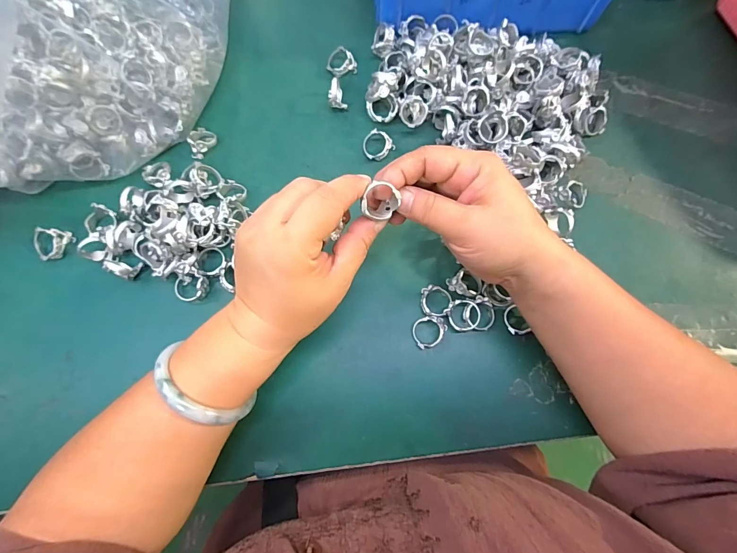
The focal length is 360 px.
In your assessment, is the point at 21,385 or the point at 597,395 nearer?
the point at 597,395

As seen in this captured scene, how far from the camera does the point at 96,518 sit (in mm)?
204

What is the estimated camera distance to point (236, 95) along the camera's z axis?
35.9 centimetres

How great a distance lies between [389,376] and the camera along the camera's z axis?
0.295 meters

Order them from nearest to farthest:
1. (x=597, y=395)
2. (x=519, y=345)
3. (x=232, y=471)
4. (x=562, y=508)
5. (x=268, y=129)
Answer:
(x=562, y=508) < (x=597, y=395) < (x=232, y=471) < (x=519, y=345) < (x=268, y=129)

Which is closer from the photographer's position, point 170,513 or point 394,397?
point 170,513

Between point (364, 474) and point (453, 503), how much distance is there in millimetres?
106

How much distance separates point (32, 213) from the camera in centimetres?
31.8

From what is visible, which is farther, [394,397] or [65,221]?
[65,221]

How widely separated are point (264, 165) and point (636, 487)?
0.379 meters

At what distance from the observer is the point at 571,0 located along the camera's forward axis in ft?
1.123

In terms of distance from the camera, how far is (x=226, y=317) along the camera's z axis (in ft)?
0.755

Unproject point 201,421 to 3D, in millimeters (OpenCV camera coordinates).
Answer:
(-99, 87, 217)

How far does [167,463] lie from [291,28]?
408 millimetres

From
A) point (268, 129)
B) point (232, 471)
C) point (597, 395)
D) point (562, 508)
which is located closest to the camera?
point (562, 508)

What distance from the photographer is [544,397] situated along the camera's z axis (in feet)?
0.961

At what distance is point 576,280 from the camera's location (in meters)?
0.223

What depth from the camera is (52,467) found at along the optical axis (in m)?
0.217

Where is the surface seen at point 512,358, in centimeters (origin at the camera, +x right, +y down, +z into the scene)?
(11.9, 6.7, 30.1)

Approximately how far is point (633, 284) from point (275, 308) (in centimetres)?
30.8

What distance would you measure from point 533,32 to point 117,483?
505 millimetres

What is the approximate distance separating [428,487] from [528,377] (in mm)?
128

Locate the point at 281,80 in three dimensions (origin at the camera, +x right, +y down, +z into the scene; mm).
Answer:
(-88, -197, 366)
